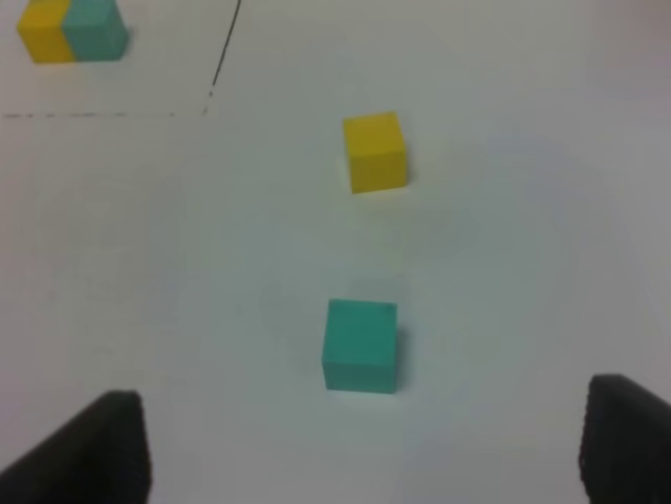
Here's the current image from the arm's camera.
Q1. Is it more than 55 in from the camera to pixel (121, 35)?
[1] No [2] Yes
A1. 1

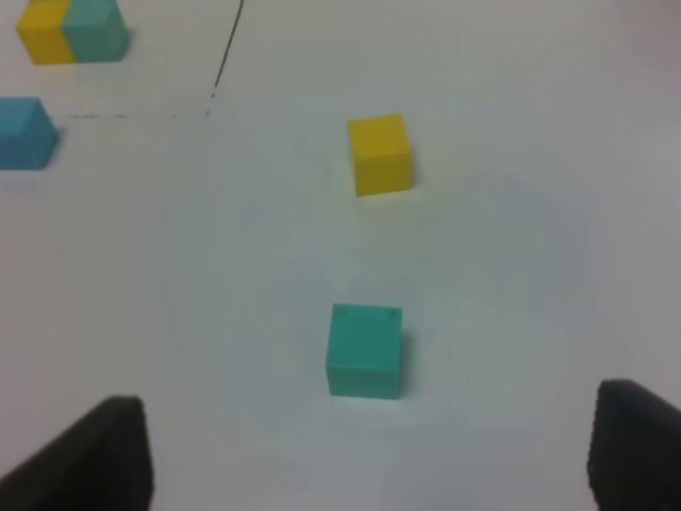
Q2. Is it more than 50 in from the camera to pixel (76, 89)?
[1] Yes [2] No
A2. 2

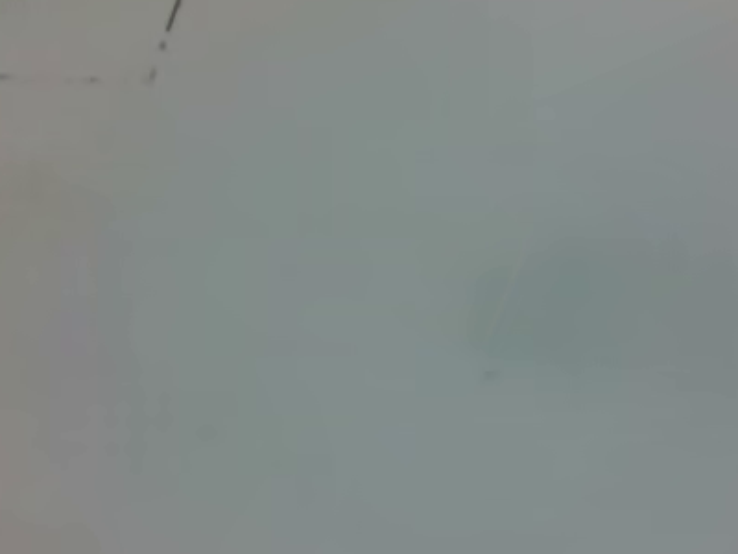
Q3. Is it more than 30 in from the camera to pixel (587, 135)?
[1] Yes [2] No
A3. 2

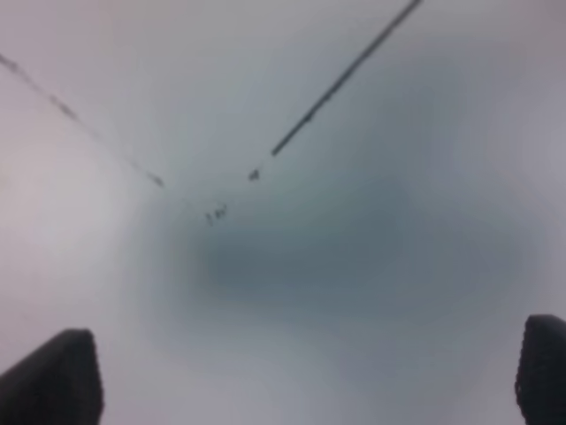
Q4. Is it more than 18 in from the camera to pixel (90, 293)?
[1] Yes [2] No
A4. 2

